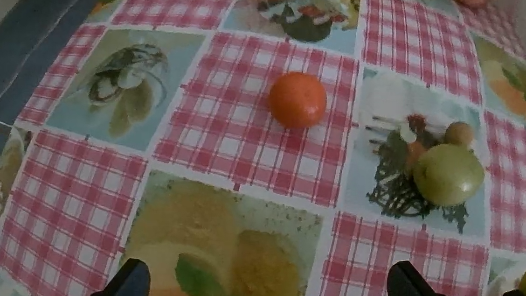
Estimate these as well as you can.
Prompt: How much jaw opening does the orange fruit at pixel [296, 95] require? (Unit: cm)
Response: 3.5 centimetres.

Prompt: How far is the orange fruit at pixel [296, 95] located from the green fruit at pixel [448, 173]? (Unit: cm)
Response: 10.1 centimetres.

